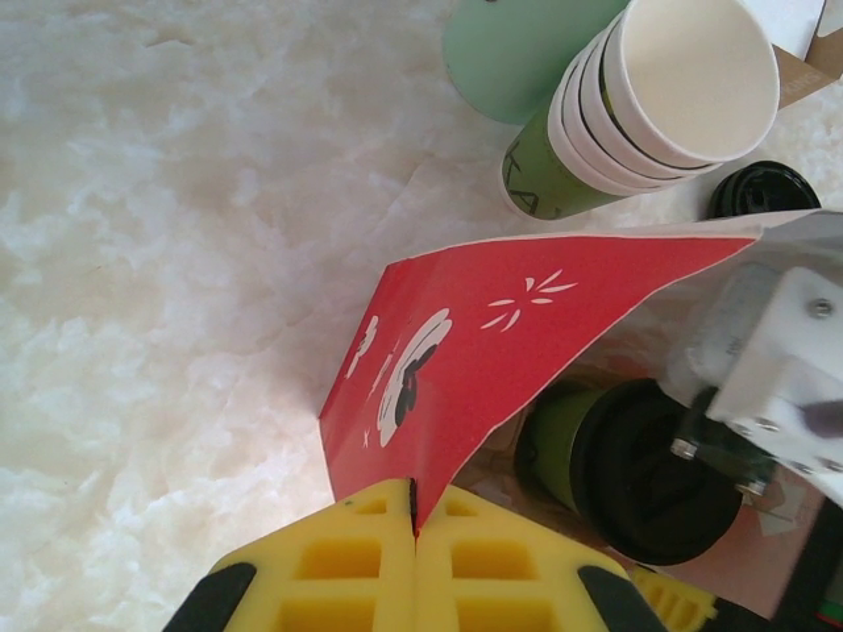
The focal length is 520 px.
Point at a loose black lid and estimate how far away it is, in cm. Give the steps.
Position in the image: (764, 191)
Edges: (713, 192), (806, 182)
Apparent size = √((806 − 713)² + (192 − 182)²) = 94 px
Real size ≈ 7.6 cm
Depth = focal length × real size ÷ apparent size = 520 × 7.6 ÷ 94 = 42.0 cm
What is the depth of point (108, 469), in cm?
29.8
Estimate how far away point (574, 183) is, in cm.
29.1
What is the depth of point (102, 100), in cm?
31.3
